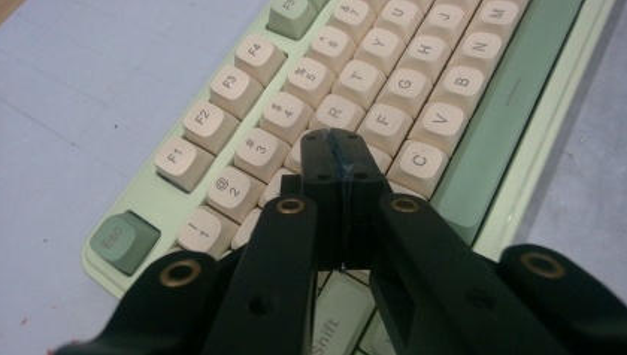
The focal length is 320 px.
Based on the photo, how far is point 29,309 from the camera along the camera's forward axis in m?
0.156

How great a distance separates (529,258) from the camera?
0.063 meters

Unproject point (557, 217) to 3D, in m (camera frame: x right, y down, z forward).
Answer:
(0.097, 0.016, 0.128)

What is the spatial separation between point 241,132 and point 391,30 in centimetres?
7.9

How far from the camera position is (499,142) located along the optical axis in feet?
0.377

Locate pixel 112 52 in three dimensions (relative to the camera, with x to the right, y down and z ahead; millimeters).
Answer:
(-137, -85, 218)

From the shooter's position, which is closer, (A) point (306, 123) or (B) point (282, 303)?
(B) point (282, 303)

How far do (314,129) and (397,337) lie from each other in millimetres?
83

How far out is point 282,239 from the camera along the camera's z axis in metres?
0.066

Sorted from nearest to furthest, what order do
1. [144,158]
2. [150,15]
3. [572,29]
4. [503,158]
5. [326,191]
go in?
[326,191] < [503,158] < [572,29] < [144,158] < [150,15]

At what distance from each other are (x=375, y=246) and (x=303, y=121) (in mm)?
65

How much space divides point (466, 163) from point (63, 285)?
19.2 centimetres

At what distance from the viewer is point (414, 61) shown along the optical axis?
0.435ft

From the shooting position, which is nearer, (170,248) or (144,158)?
(170,248)

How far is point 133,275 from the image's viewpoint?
12.2cm

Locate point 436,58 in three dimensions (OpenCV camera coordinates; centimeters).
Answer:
(5.0, -4.8, 13.1)

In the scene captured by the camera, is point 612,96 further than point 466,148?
Yes

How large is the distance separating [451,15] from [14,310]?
24.7cm

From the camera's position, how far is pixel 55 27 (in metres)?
0.241

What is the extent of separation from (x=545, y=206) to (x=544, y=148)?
26 millimetres

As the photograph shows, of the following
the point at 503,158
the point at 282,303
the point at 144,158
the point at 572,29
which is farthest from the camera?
the point at 144,158

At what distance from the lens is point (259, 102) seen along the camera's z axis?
14.0cm

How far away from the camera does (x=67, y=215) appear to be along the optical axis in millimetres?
174
